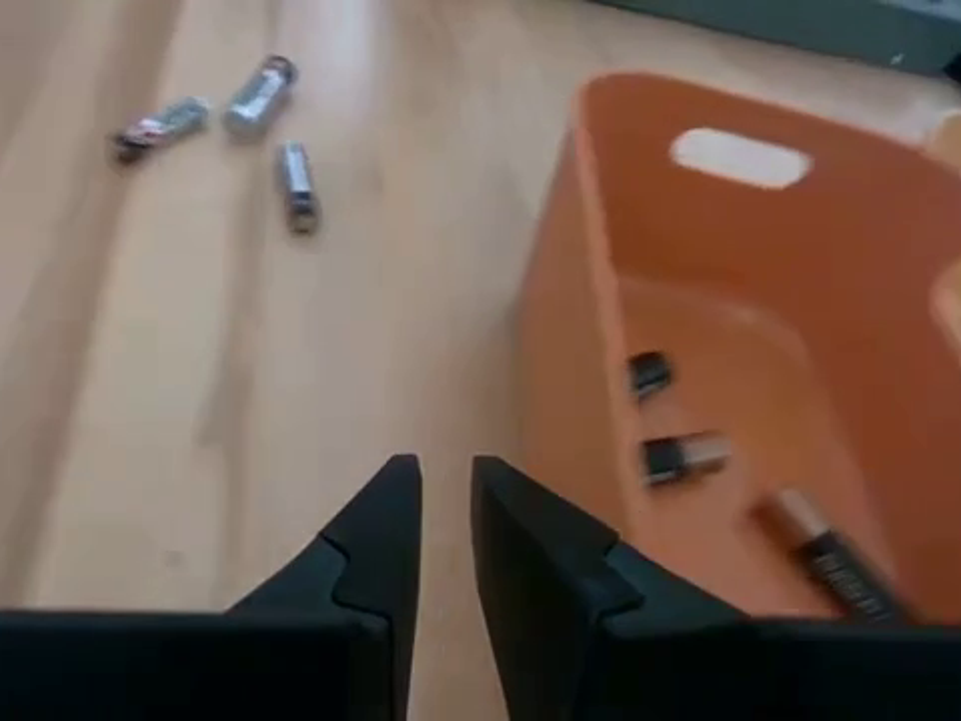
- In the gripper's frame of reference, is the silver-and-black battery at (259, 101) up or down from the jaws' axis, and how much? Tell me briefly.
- It's 6.4 cm up in the gripper's frame.
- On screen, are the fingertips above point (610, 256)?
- No.
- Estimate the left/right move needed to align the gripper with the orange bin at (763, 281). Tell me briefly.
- I'd say 13.4 cm to the right.
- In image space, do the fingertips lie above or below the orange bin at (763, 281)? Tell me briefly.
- In the 2D image, the fingertips are below the orange bin at (763, 281).
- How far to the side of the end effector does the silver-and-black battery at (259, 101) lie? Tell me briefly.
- Something like 6.5 cm to the left.
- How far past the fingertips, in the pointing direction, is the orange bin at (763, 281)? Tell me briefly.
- 14.7 cm forward.
